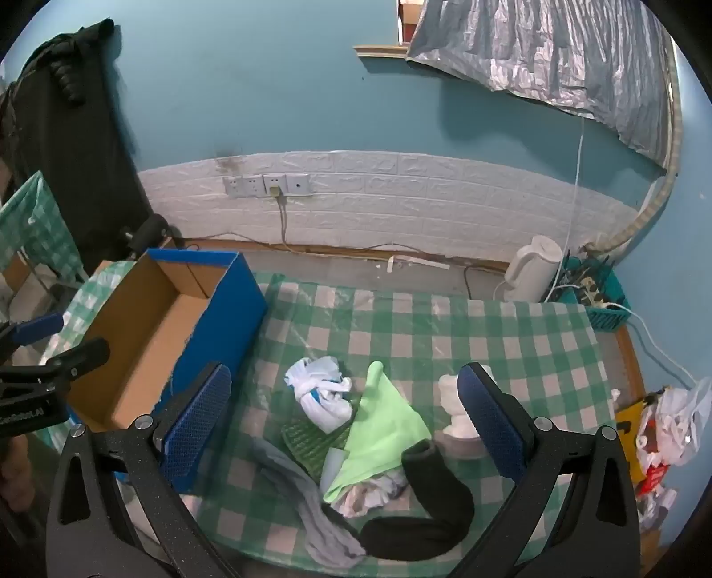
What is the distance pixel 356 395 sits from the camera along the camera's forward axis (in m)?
0.334

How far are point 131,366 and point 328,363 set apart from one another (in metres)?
0.350

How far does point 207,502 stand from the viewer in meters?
0.218

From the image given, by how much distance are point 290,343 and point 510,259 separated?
0.910m

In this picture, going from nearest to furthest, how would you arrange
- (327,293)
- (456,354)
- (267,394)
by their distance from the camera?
(267,394) → (456,354) → (327,293)

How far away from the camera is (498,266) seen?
0.938 metres

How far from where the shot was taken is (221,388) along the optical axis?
9.1cm

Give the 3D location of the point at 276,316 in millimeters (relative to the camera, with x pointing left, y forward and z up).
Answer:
(101, 400, -42)

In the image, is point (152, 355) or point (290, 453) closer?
point (290, 453)

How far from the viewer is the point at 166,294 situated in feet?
1.436

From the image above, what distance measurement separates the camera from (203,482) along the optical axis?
236mm

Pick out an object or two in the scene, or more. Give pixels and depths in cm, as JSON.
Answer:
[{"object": "cream plush", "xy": [453, 408], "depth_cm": 26.8}, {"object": "box", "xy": [222, 320], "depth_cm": 30.2}, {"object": "ridged green mat", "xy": [307, 444], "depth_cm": 28.0}, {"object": "black sock", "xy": [426, 502], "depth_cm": 21.8}, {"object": "grey sock", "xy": [307, 502], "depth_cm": 22.5}]

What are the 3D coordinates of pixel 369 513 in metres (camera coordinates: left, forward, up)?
(-0.027, 0.226, -0.249)

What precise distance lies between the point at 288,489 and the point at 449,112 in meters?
0.862

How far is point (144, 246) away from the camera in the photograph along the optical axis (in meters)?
0.928

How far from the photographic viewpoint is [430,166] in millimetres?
737

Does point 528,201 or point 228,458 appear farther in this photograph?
point 528,201

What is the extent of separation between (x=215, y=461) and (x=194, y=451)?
268 millimetres
